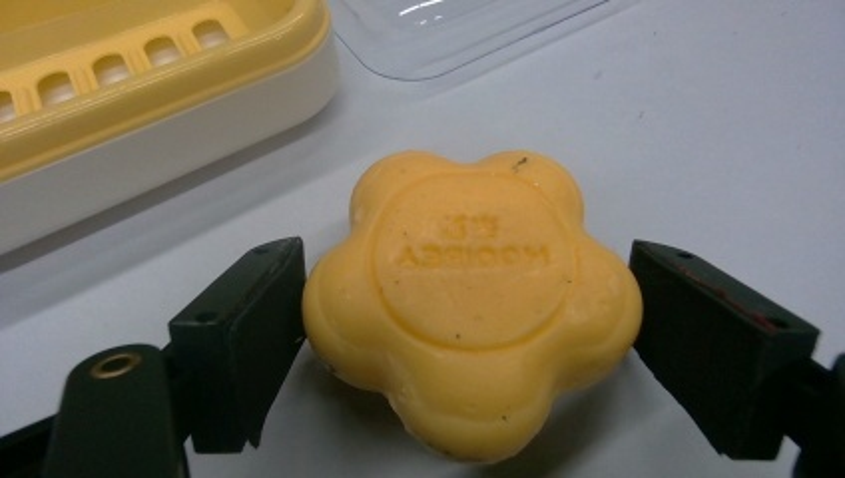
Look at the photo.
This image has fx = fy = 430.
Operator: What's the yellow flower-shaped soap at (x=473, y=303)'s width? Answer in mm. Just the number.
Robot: 57
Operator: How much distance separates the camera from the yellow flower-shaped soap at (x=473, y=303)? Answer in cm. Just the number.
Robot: 7.3
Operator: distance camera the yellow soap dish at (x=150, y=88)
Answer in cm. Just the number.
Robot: 10.2
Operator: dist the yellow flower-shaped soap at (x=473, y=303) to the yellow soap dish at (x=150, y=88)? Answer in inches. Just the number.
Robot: 3.6
